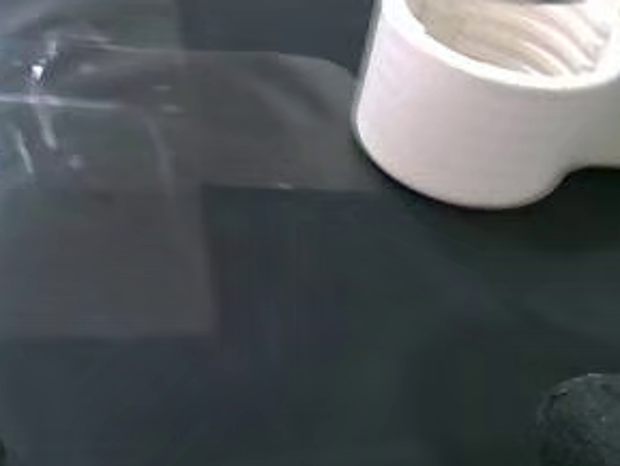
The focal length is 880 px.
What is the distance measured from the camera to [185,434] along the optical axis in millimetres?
169

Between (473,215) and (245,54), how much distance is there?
0.083m

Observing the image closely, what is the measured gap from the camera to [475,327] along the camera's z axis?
202 mm

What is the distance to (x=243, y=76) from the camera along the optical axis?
10.02 inches

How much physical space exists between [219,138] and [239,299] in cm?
5.5

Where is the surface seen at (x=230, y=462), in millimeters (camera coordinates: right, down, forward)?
(-15, 44, 166)

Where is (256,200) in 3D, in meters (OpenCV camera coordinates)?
(-0.013, -0.007, 0.219)

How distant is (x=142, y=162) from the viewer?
223 millimetres

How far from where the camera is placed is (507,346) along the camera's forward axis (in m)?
0.199

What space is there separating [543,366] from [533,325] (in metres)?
0.011

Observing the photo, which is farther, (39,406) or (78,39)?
(78,39)

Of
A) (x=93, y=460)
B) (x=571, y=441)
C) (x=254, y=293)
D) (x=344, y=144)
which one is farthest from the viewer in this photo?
(x=344, y=144)

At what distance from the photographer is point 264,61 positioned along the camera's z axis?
261mm

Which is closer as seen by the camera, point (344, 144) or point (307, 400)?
point (307, 400)

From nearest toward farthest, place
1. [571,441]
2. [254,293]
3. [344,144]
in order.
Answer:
1. [571,441]
2. [254,293]
3. [344,144]

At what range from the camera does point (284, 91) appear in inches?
9.93

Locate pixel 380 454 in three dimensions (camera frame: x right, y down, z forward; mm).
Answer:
(14, 44, 174)

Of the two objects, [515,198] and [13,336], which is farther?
[515,198]

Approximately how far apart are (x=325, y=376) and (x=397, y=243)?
4.6cm

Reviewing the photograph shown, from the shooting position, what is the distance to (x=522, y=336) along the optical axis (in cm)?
20.3

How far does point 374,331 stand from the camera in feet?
0.642

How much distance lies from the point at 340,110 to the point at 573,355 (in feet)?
0.303

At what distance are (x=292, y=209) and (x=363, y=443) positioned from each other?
2.62 inches
